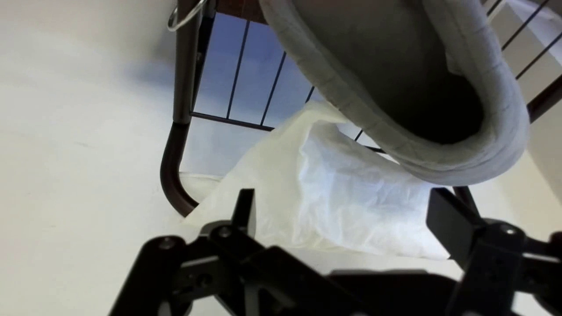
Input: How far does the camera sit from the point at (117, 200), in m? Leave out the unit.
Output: 0.532
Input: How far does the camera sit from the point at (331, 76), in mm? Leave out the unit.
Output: 186
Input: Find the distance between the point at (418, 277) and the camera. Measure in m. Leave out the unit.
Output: 0.095
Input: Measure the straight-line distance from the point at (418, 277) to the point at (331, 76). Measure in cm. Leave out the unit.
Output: 12.4
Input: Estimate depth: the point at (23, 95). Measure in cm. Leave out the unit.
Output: 58.9
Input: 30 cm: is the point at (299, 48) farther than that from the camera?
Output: no
